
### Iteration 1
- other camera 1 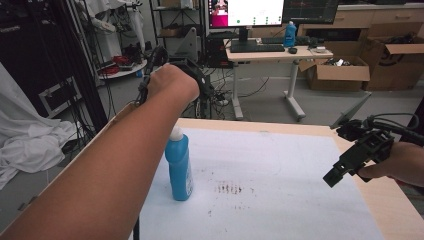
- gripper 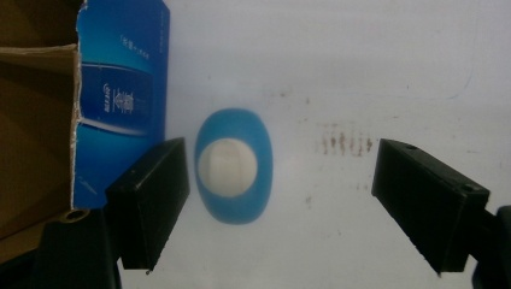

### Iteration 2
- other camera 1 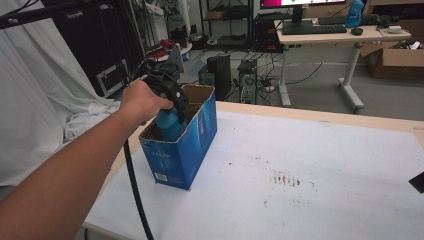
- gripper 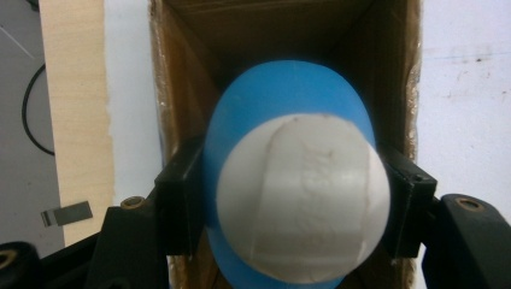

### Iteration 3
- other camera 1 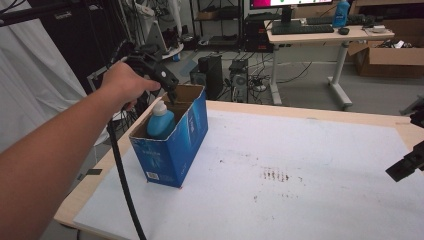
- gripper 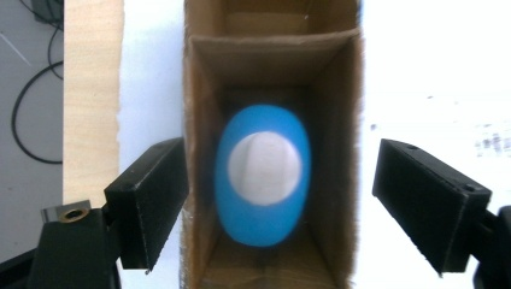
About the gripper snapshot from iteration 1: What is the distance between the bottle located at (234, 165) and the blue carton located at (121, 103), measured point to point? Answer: Straight line: 5.5 in.
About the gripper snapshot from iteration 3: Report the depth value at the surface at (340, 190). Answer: 6.3 in or so.
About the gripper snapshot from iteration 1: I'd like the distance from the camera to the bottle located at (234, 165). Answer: It's 5.4 in away.
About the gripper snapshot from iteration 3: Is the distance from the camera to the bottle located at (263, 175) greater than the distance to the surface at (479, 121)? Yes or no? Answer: No.
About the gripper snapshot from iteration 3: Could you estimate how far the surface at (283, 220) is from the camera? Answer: Estimated at 5.5 in.
